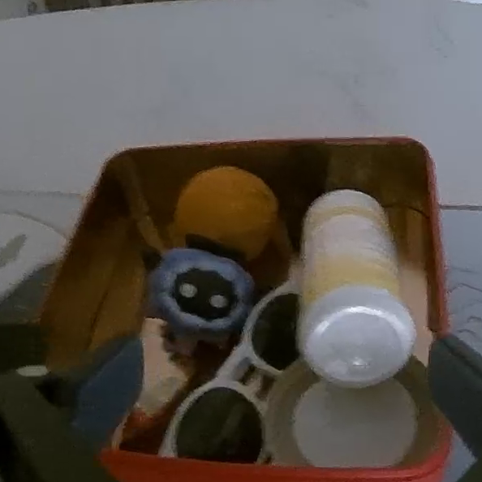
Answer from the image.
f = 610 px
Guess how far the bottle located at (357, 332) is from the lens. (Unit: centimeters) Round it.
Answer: 22 centimeters
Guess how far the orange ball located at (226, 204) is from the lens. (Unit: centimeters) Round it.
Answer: 31 centimeters
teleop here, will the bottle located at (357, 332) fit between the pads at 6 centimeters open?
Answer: yes
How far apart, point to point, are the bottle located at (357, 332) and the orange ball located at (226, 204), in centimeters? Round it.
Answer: 11 centimeters
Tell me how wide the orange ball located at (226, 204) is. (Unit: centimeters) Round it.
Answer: 5 centimeters
